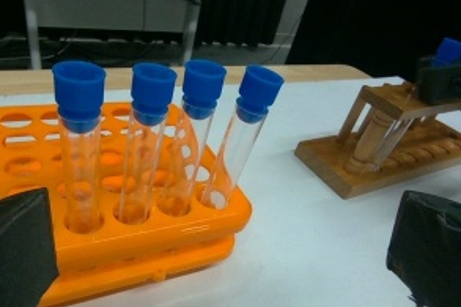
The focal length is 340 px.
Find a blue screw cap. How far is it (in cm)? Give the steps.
Location: (203, 73)
Edge pixels: (197, 119), (207, 60)
Apparent size = √((207 - 197)² + (119 - 60)²) = 60 px
Real size ≈ 2.3 cm
Depth = focal length · real size / apparent size = 340 · 2.3 / 60 = 13.0 cm
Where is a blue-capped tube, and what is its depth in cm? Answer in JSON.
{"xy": [261, 81], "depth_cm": 13.3}
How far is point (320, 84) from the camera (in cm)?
48.8
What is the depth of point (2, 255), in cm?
6.5
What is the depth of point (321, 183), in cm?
30.2
